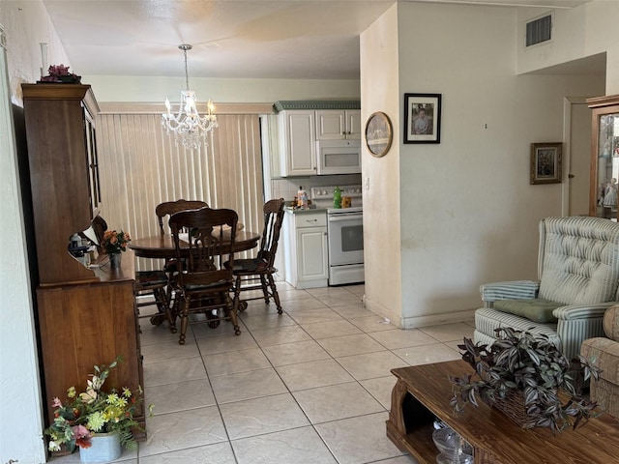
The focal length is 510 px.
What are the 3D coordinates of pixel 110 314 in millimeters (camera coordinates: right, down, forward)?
(-992, 413, 2543)

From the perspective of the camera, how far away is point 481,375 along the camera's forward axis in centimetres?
187

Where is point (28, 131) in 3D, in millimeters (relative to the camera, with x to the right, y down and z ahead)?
(-1320, -470, 2393)

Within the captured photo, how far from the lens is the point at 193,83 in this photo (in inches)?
234

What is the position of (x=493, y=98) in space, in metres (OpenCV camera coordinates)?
(1.55, -1.12, 4.27)

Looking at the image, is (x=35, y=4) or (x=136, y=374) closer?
(x=136, y=374)

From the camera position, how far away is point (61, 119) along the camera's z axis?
244cm

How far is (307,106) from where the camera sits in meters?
6.01

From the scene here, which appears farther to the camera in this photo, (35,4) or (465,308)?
(465,308)

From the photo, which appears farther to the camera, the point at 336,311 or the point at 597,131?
the point at 336,311

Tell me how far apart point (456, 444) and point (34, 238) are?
7.29 ft

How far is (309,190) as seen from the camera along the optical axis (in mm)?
6449

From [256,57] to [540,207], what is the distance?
304cm

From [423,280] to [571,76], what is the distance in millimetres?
2246

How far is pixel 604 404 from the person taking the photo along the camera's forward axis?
2539 millimetres

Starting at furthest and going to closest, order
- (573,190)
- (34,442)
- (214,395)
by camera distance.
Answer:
(573,190), (214,395), (34,442)

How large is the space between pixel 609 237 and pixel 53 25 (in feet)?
13.5

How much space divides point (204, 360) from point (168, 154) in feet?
9.95

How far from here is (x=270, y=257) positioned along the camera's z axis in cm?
484

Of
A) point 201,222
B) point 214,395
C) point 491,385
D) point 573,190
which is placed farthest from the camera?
point 573,190

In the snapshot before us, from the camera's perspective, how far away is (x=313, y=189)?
21.1 ft

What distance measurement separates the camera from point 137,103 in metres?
5.70

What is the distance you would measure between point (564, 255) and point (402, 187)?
4.22 feet
